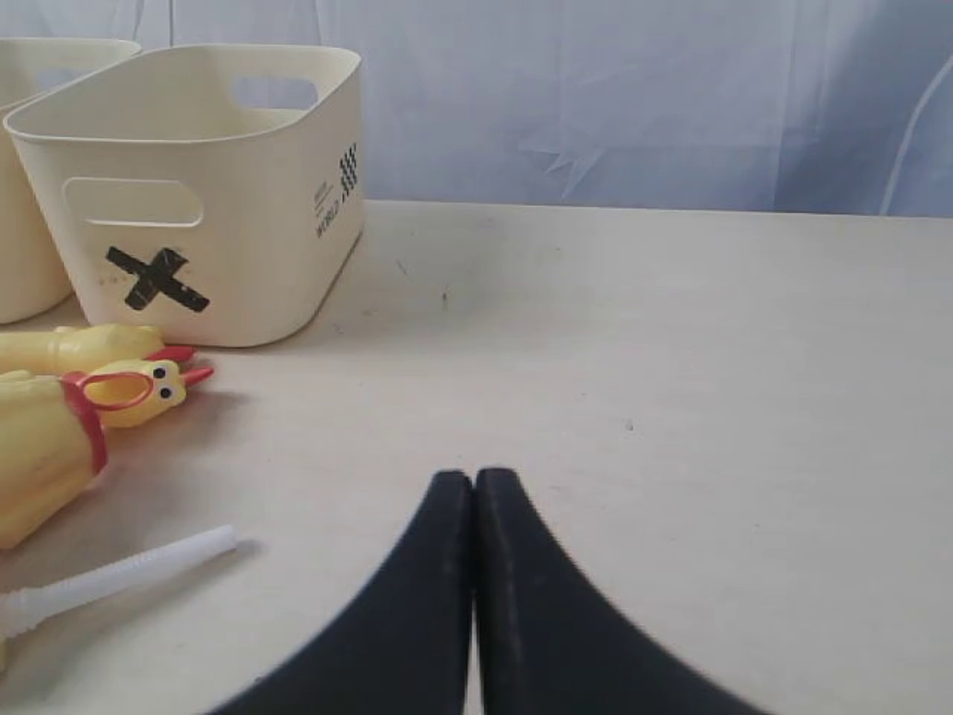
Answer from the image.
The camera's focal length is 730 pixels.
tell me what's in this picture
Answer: a dark gripper points over a pale table with yellow rubber chicken toys, a white tube and cream bins off to the left.
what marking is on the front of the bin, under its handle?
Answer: a black x
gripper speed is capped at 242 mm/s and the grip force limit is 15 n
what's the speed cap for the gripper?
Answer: 242 mm/s
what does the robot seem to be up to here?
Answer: it looks like it's tidying up the items on the table, maybe sorting them into the bins.
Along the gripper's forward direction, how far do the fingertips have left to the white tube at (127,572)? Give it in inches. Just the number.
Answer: 6.5
